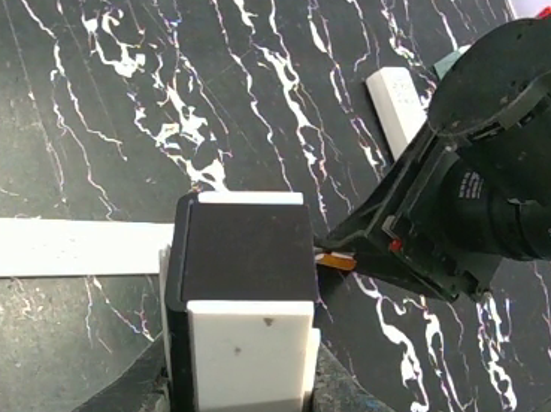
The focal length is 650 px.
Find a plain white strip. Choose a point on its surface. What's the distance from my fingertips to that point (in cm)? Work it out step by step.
Where the fingertips would meet: pixel (242, 347), depth ≈ 14.9 cm
Plain white strip: pixel (29, 248), depth ≈ 31.4 cm
Forward = object depth − fingertip depth = 31.4 − 14.9 = 16.5 cm
Right of the fingertips ≈ -10.6 cm
Down from the fingertips ≈ -2.8 cm
Straight-line distance = √(forward² + right² + down²) = √(16.5² + (-10.6)² + (-2.8)²) = 19.8 cm
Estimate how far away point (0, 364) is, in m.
0.295
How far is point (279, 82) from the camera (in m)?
0.461
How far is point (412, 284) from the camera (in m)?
0.392
